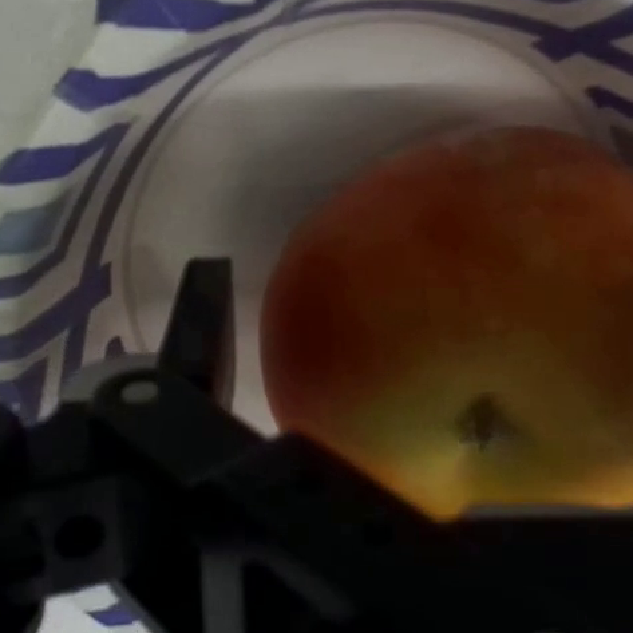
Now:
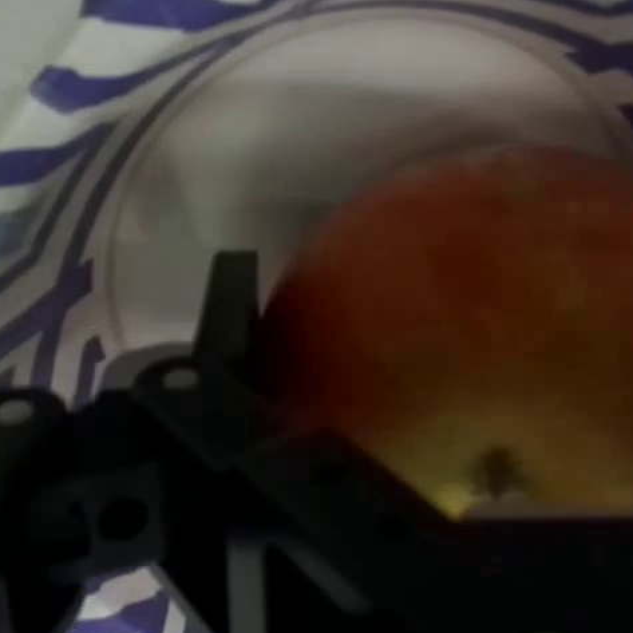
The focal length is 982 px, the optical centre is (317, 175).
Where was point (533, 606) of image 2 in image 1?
on the gripper
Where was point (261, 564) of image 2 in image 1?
on the gripper
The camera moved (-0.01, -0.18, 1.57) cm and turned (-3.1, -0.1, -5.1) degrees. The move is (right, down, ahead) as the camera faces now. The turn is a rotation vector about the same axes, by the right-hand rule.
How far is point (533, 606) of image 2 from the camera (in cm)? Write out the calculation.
Match in image 1: it moves with the camera, so can't triangulate
Depth ≈ 7.4 cm
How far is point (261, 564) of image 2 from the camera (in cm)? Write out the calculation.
Match in image 1: it moves with the camera, so can't triangulate
Depth ≈ 9.8 cm
